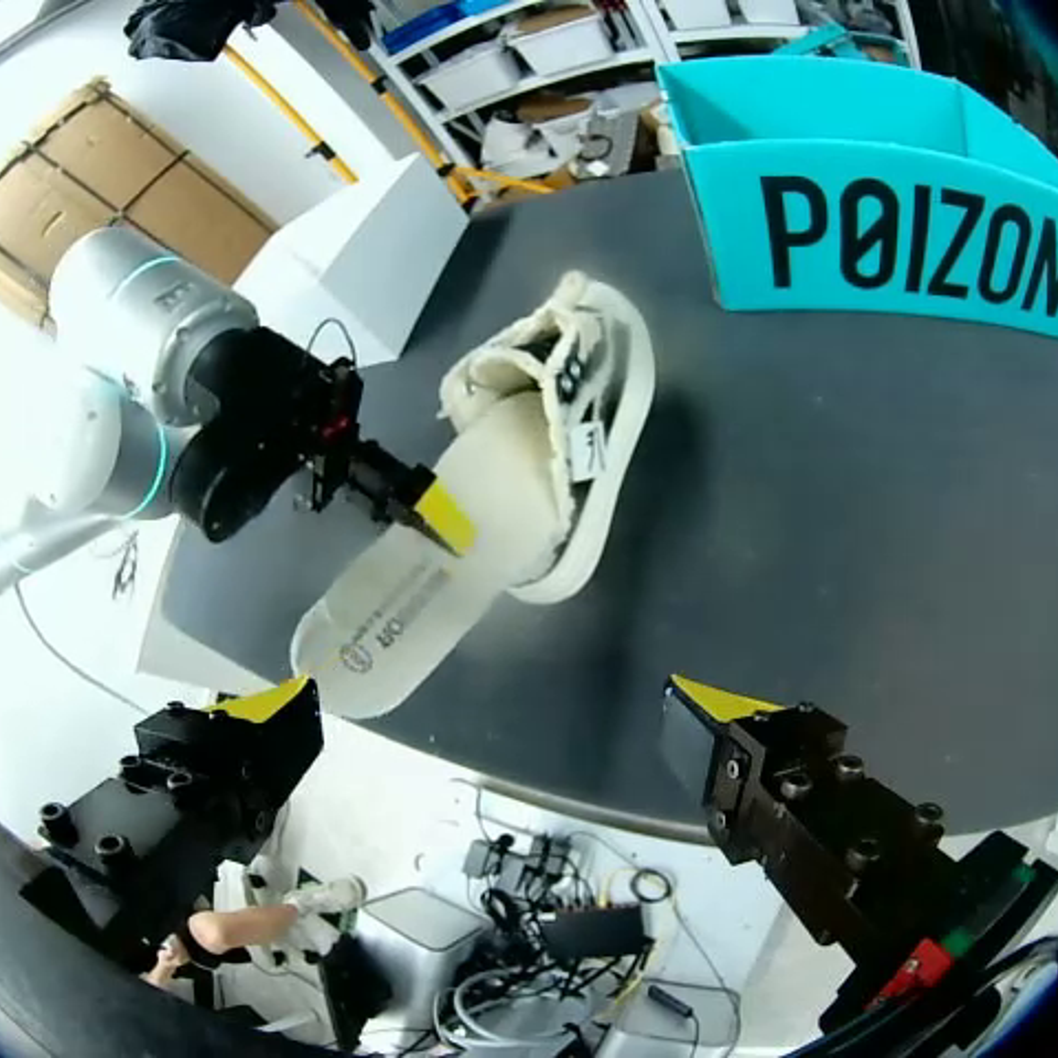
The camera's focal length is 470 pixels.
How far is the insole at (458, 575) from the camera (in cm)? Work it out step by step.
Actual size ≈ 6.3 cm
Endpoints: (401, 526), (490, 602)
Size in the image = √((490 − 401)² + (602 − 526)²) = 117 px
Depth = focal length × actual size ÷ size in the image = 470 × 6.3 ÷ 117 = 25.3 cm
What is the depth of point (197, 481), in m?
0.19
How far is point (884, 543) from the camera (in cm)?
20.9
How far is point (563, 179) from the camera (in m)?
1.76
